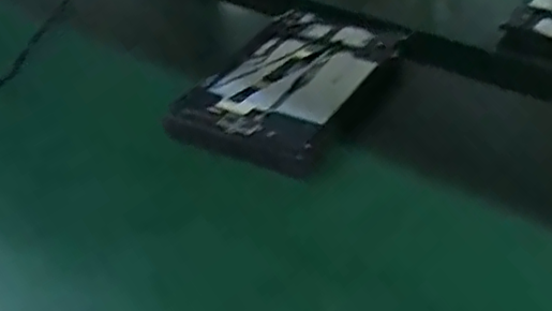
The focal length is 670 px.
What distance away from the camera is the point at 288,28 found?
0.751m

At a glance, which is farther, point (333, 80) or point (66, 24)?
point (66, 24)

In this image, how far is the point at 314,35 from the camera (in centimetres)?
73.1

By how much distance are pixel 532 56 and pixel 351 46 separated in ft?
0.621

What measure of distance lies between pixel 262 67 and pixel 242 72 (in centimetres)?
2.0

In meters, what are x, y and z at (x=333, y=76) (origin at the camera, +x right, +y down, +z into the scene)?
(0.057, -0.079, 0.669)

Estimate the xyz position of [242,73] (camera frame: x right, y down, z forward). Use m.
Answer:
(-0.034, -0.084, 0.676)

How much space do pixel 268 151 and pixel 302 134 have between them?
4.1 cm

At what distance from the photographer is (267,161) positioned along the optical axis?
0.569m

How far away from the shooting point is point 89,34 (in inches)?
45.39

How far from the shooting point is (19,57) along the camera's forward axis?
117.6 centimetres

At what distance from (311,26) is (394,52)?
107mm

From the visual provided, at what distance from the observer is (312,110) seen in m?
0.630

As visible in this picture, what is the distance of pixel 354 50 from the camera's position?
702mm

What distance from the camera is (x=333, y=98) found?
2.115 ft

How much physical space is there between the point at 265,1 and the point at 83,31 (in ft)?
1.145

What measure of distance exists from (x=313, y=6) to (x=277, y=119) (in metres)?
0.223

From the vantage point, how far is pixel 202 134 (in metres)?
0.580

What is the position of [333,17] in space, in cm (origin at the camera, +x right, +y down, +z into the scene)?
(6.6, -15.8, 76.1)
